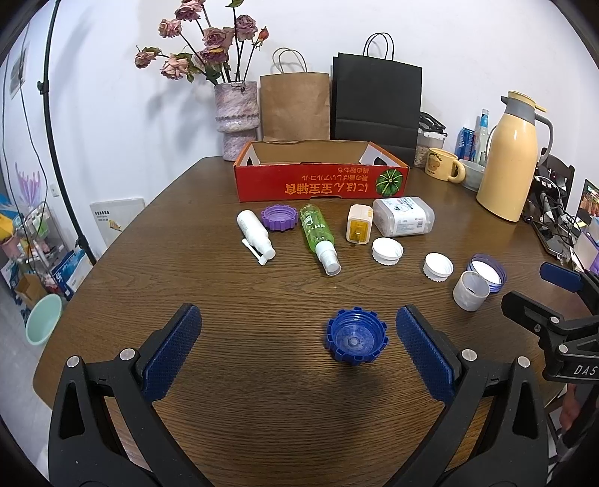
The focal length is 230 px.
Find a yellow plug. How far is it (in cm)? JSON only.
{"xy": [359, 224], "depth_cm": 29.3}
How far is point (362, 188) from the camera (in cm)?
41.1
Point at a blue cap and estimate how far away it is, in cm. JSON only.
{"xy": [356, 340], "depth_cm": 18.8}
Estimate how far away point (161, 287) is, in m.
0.238
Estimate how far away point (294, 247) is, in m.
0.304
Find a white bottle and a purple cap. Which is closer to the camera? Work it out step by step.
White bottle: pixel (257, 233), depth ~ 28.7 cm
Purple cap: pixel (279, 217), depth ~ 33.5 cm
Depths: 28.7 < 33.5
Answer: white bottle
